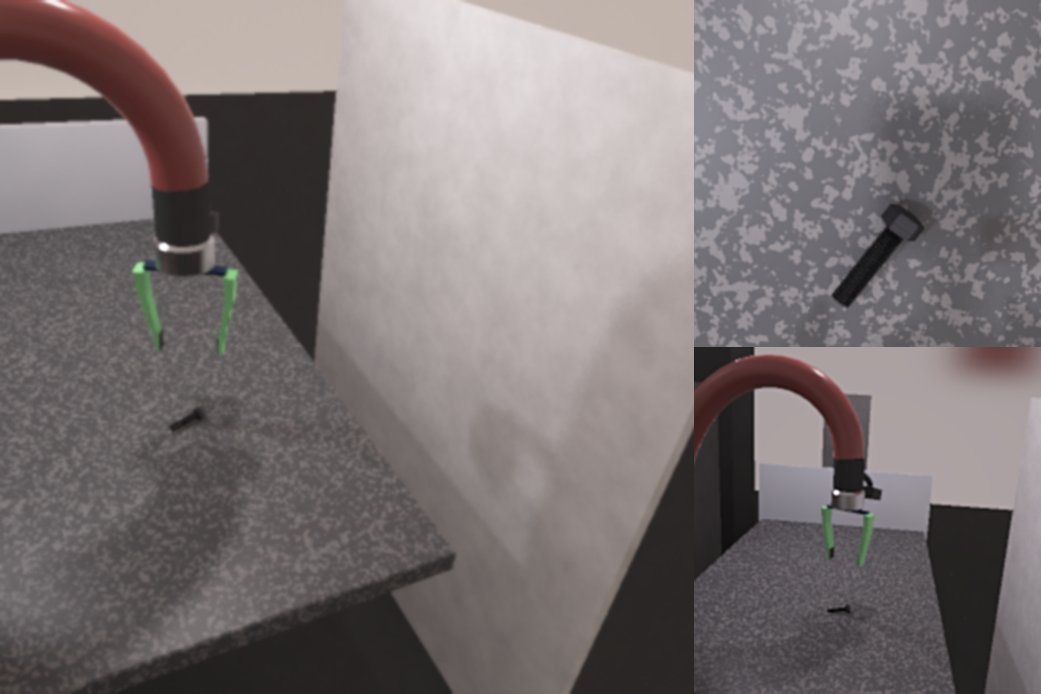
the bolt at [878, 252] depth estimate (inches) ... 9
the surface at [797, 148] distance from lens (inches) ... 9
depth at the surface at [995, 12] (inches) ... 9
3D dist the surface at [781, 2] to the bolt at [878, 252] (inches) ... 4
the surface at [781, 2] depth value (inches) ... 9
the surface at [843, 119] z-depth (inches) ... 9
3D dist the surface at [843, 119] to the surface at [995, 12] (inches) ... 3
